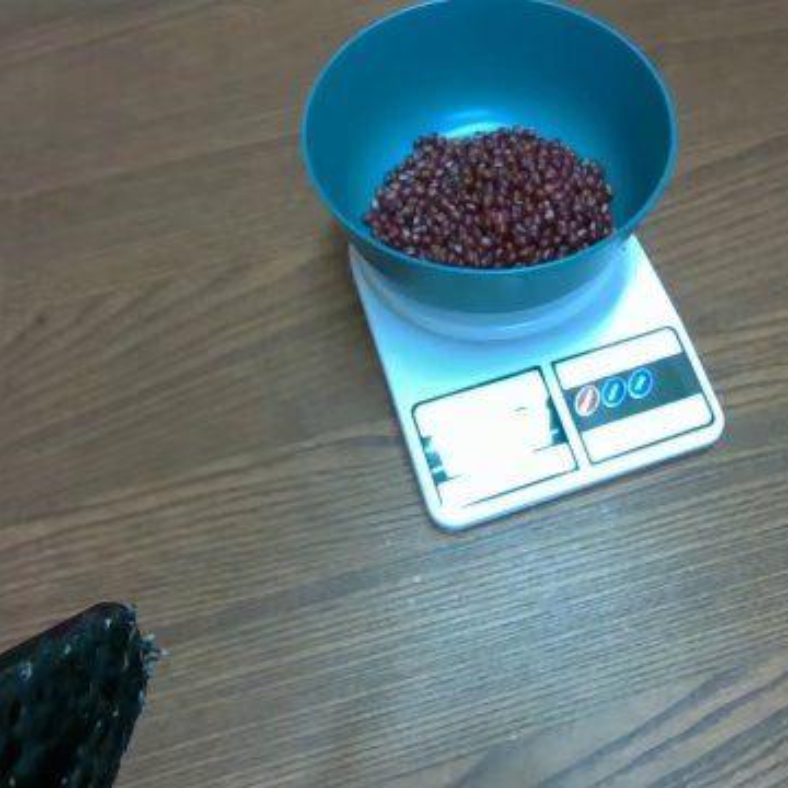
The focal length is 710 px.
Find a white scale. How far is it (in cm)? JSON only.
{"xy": [554, 395], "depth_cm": 35.2}
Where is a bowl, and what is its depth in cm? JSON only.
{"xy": [467, 66], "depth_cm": 37.6}
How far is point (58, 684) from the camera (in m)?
0.078
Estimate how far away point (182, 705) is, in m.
0.309
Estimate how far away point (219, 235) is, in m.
0.418
